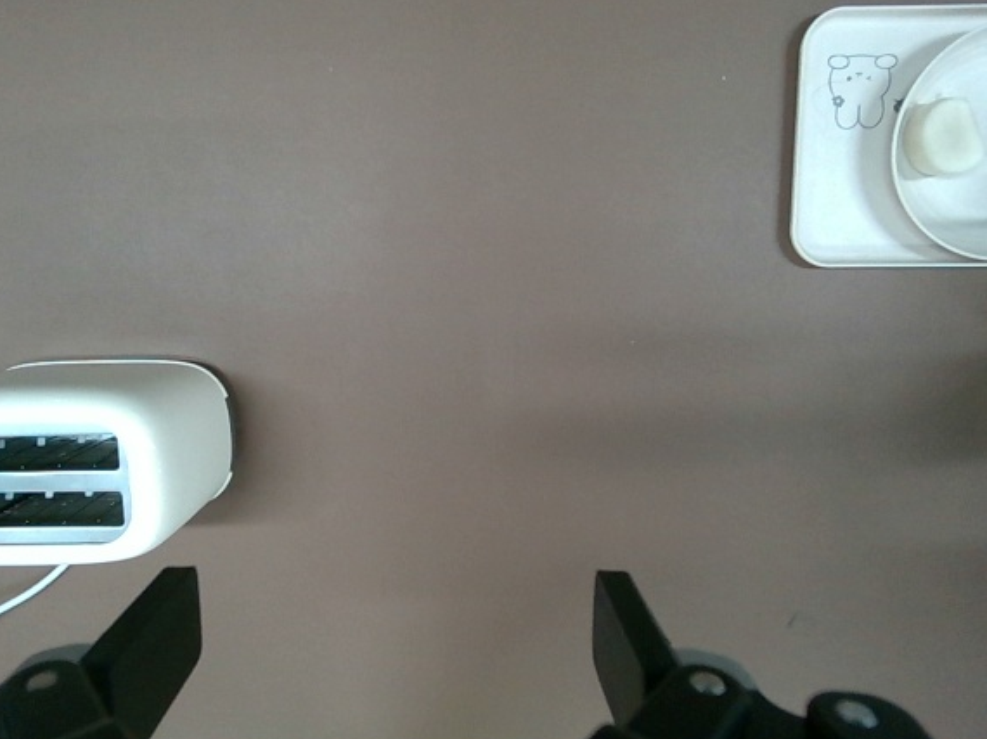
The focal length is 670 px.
* **the white toaster located at column 51, row 480 distance (gripper tips) (metres):** 0.429
